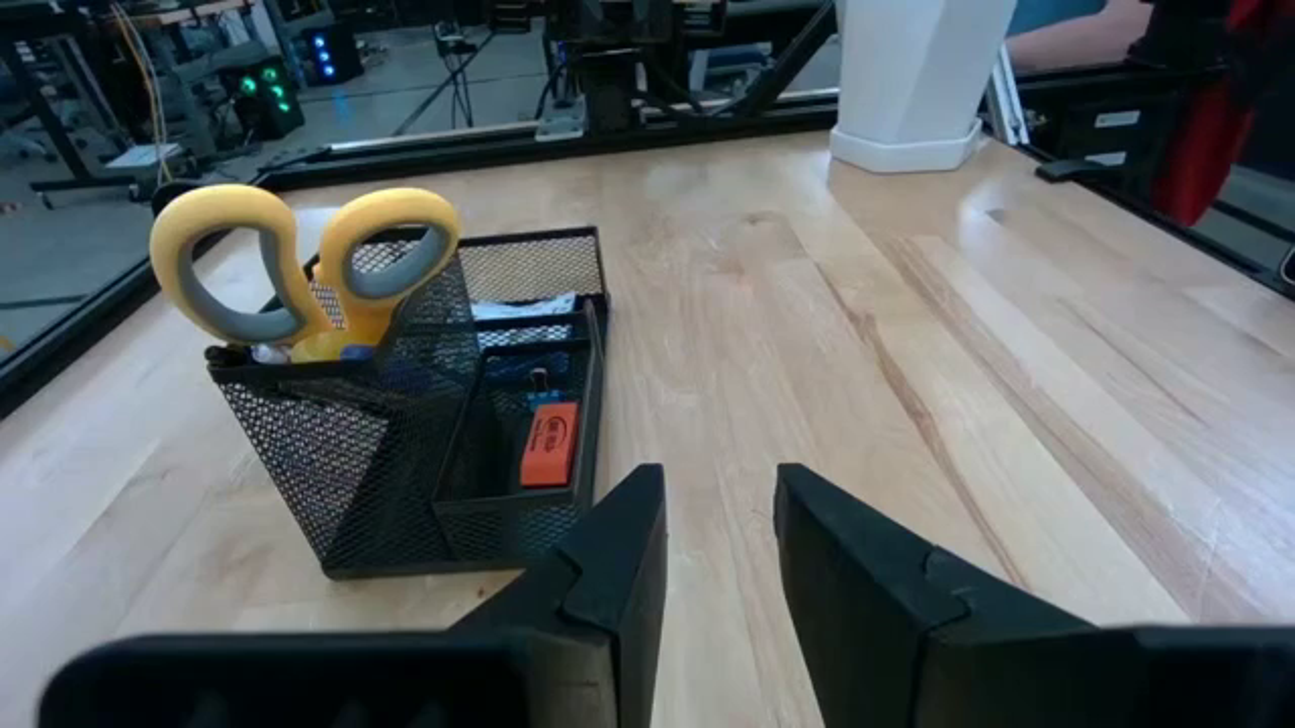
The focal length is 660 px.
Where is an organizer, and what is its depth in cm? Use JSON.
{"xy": [385, 433], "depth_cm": 22.1}
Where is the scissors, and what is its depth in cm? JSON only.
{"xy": [217, 209], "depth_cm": 16.5}
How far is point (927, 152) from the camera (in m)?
0.549
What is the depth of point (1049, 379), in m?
0.315
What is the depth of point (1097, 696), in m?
0.038
